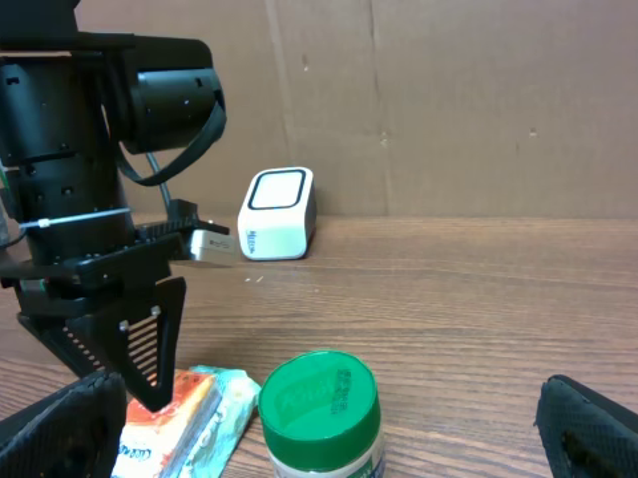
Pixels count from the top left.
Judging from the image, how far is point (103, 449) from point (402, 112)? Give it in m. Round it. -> 0.55 m or so.
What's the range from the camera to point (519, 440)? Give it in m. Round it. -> Somewhere near 0.28 m.
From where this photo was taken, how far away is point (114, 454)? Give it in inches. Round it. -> It's about 4 in away.
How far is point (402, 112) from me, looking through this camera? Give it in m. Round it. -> Roughly 0.57 m.
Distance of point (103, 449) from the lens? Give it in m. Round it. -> The depth is 0.09 m.
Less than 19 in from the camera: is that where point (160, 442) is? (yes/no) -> yes
